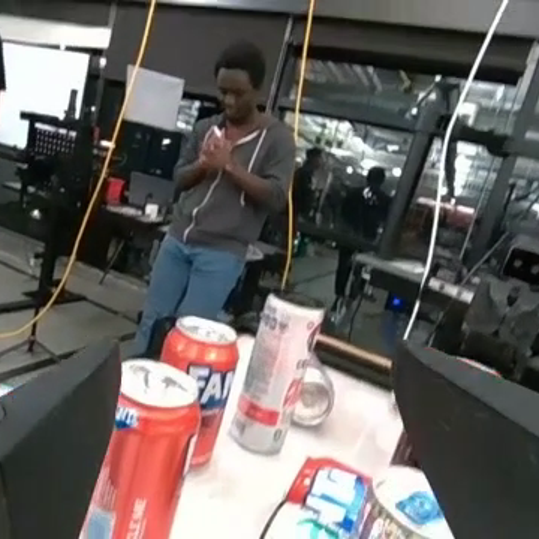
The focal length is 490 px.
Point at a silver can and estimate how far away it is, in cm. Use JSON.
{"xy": [292, 315], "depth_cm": 44.8}
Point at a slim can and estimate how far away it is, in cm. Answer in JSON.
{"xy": [142, 472], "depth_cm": 28.0}
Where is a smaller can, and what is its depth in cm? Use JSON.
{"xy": [403, 511], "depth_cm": 21.2}
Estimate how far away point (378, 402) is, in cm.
68.2
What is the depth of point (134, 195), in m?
2.870
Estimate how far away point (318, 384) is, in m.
0.545
